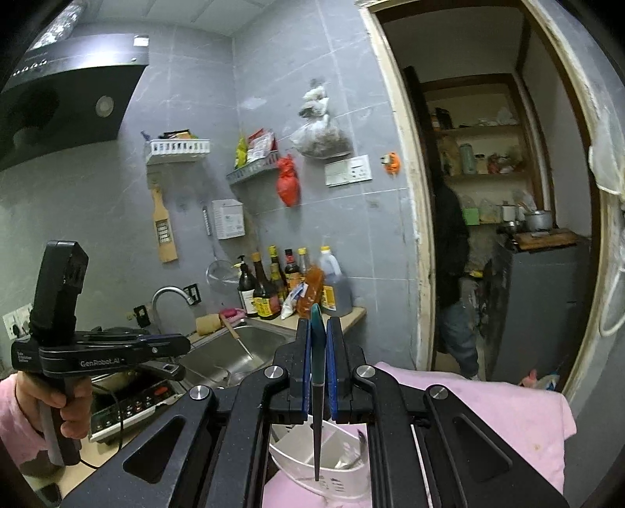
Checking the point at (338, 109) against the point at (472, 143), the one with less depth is the point at (338, 109).
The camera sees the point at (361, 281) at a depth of 86.4 cm.
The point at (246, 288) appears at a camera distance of 93.6 cm.
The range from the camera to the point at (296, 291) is 88.6 cm.
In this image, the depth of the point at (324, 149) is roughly 71.9 cm.
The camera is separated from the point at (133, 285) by 67.2 cm.
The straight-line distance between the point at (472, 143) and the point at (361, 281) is 162.3 cm.
